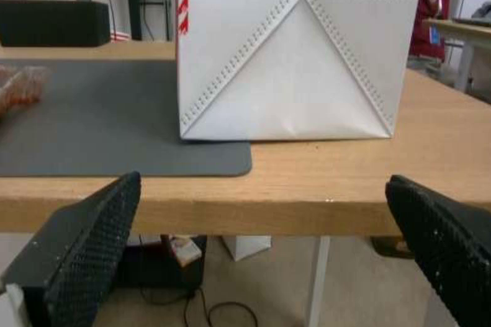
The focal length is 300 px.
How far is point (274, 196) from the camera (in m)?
0.185
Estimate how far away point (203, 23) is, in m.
0.227
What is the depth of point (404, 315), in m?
1.148
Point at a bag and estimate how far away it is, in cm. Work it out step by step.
Location: (292, 39)
Edges: (177, 42), (408, 42)
Span in pixels = 408 - 177 = 231 px
Real span ≈ 19.7 cm
Distance from the camera = focal length · real span / span in pixels = 300 · 19.7 / 231 = 25.6 cm
